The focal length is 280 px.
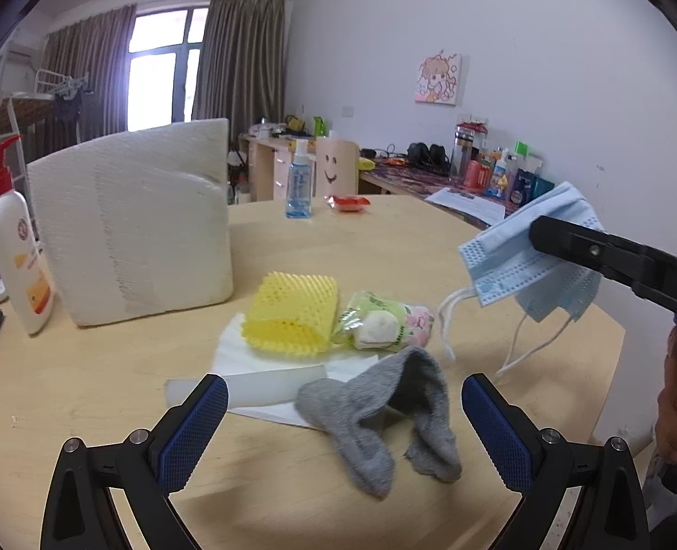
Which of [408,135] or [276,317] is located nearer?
[276,317]

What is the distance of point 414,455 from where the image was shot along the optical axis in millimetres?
134

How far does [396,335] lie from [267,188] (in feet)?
8.193

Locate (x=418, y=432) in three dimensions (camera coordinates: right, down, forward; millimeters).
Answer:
(47, 92, 143)

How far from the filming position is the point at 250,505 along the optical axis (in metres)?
0.104

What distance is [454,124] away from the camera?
45.98 inches

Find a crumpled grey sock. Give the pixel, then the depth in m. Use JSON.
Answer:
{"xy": [364, 397], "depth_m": 0.122}

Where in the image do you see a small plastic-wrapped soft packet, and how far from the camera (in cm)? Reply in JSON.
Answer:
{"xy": [383, 323], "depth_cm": 19.4}

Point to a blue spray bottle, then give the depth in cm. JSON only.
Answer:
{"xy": [298, 181], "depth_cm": 42.9}

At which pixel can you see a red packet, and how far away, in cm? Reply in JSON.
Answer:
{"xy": [349, 201], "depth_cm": 49.1}

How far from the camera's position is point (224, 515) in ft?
0.313

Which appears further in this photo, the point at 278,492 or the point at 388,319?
the point at 388,319

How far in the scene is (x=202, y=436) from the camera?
0.253ft

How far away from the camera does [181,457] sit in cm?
6.2

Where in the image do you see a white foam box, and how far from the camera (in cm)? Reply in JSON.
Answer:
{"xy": [131, 222], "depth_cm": 17.0}

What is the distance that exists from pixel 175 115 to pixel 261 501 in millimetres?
3884

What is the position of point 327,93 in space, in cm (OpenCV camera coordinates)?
(-10.8, -162.8, 215.9)

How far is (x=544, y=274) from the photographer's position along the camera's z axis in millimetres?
120

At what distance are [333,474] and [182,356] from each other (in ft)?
0.455

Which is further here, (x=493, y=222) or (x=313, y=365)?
(x=493, y=222)

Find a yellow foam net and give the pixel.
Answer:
(294, 314)

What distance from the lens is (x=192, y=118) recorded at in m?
2.698

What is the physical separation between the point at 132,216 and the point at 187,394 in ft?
0.445
